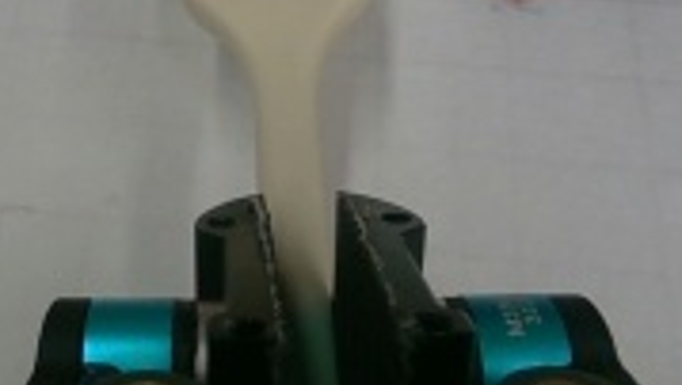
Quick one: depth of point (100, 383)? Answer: 6.9 cm
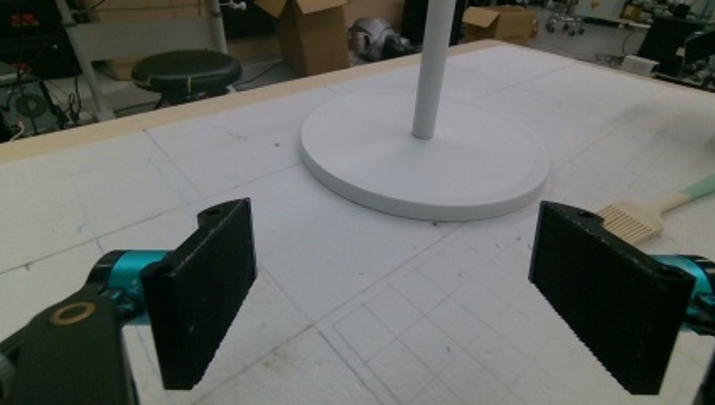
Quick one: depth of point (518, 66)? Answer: 56.0 cm
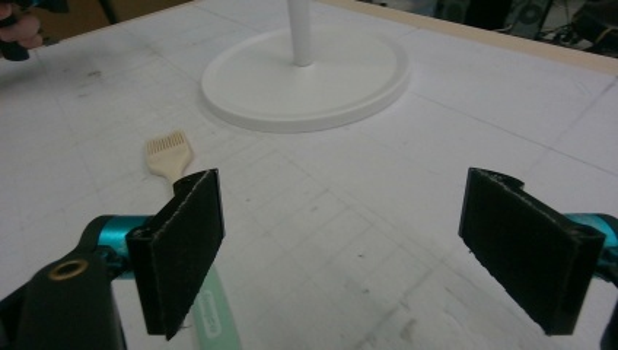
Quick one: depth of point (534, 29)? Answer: 134.9 cm
